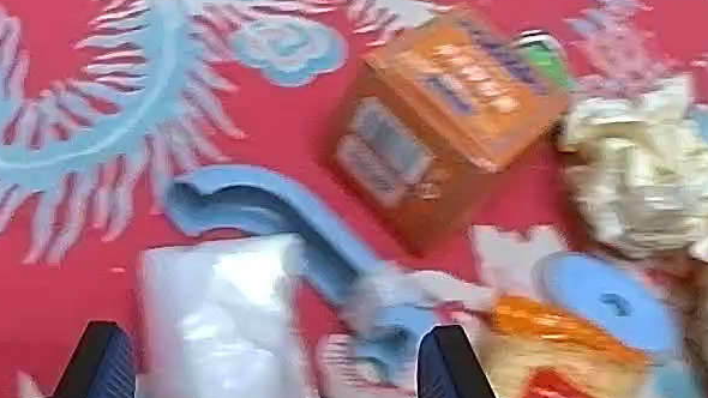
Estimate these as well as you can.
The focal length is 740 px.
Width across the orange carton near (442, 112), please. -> 6 cm
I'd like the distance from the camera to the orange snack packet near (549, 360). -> 17 cm
